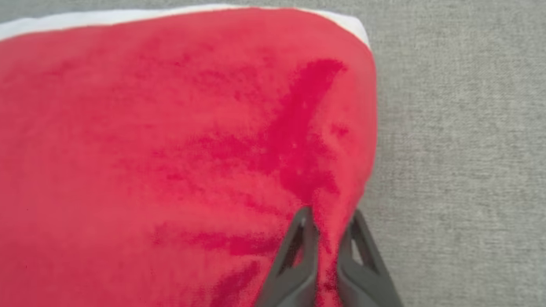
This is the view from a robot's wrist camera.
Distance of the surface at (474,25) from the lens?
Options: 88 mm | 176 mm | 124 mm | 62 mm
176 mm
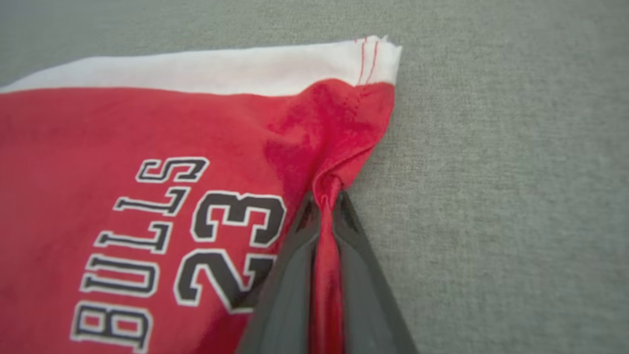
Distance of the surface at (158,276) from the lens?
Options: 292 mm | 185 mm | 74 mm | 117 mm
74 mm
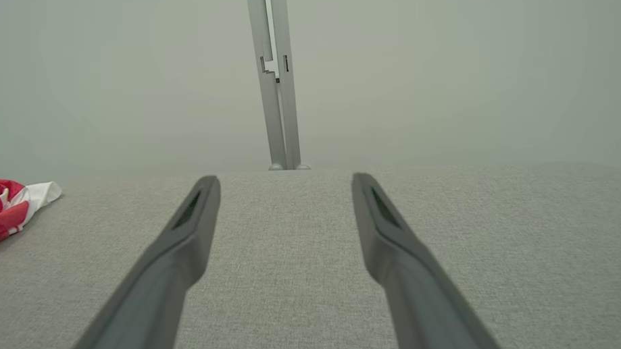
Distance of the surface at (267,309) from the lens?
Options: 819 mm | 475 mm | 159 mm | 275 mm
275 mm
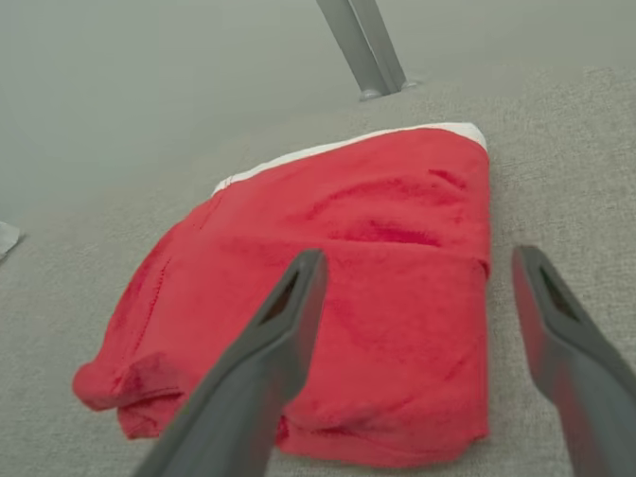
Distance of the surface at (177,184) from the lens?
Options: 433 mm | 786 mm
433 mm
